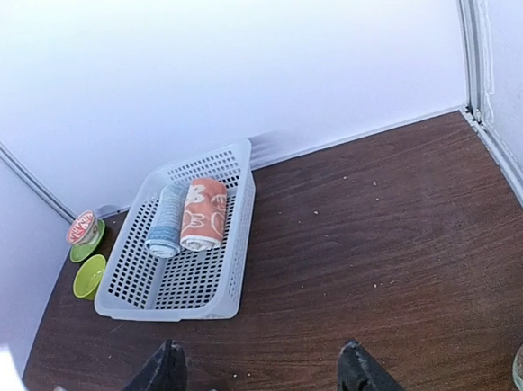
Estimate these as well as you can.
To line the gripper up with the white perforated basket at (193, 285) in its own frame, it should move 4 inches left and 10 inches down.
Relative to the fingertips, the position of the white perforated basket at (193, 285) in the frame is higher.
